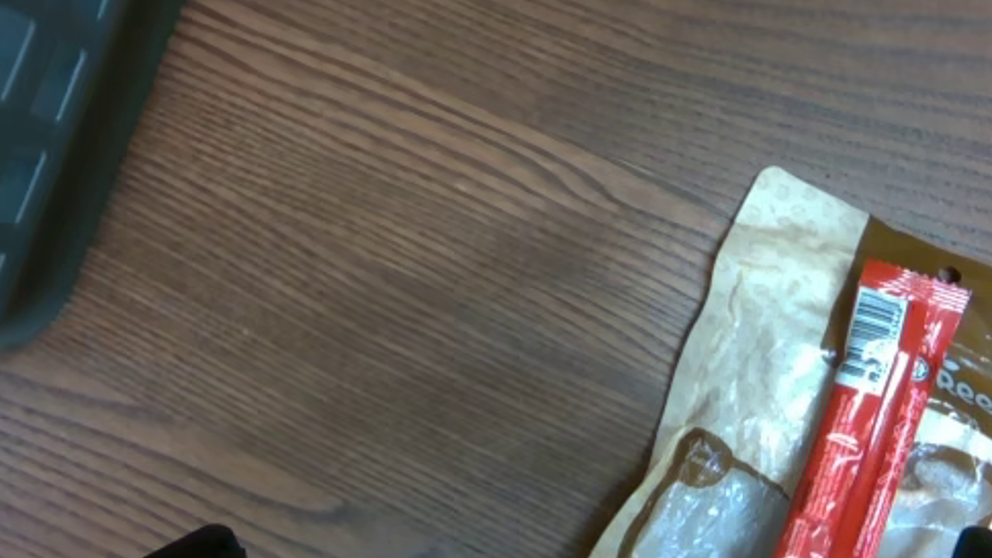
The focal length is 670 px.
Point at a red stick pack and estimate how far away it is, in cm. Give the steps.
Position in the image: (909, 307)
Opposite edges: (812, 447), (899, 476)
Apparent size = sqrt((899 - 812)**2 + (476 - 447)**2) = 92 px
Real size ~ 2.8 cm
Distance from the camera = focal length * real size / apparent size = 670 * 2.8 / 92 = 20.4 cm
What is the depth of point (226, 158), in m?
0.26
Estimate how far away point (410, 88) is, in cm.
26.0
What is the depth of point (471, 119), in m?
0.26
